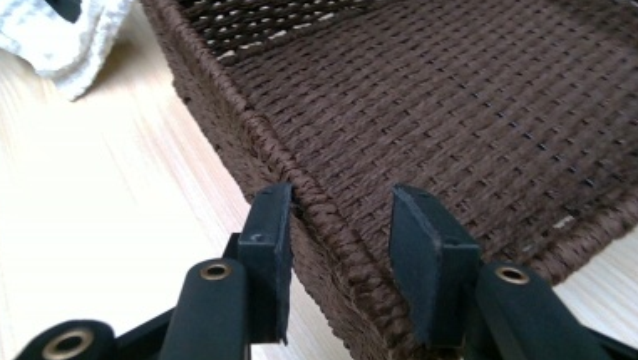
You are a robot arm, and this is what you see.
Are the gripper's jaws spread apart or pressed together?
Spread apart

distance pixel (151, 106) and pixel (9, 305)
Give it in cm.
Roughly 16.1 cm

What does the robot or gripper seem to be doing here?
It seems to be about to grip, or letting go of, the rim of a woven basket.

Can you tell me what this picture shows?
A black two-fingered gripper is positioned around the edge of a dark brown woven basket on a pale wood-look surface, with part of a white cloth at the upper left.

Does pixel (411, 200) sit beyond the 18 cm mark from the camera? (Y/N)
N

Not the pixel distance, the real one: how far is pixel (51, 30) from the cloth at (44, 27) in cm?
Roughly 0.6 cm

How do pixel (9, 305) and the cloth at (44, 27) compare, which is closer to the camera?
Pixel (9, 305)

